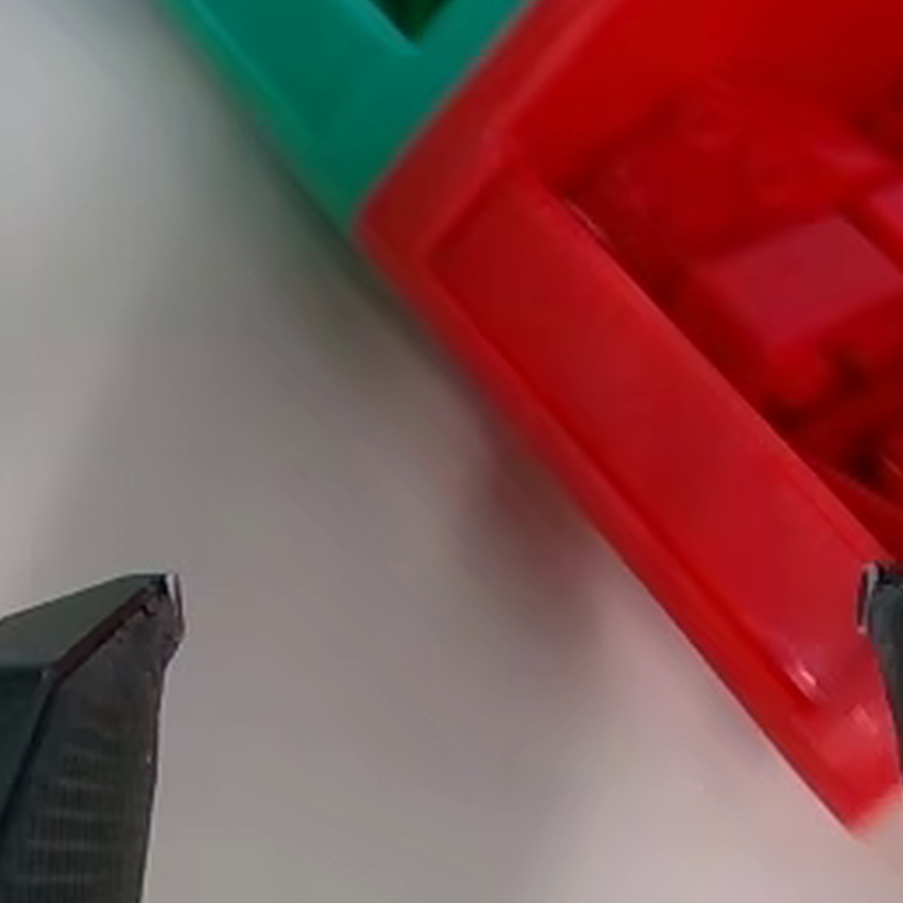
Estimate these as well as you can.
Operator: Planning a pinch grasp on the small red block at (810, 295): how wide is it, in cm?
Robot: approximately 2.2cm
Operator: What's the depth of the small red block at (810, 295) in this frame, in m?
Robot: approximately 0.204m
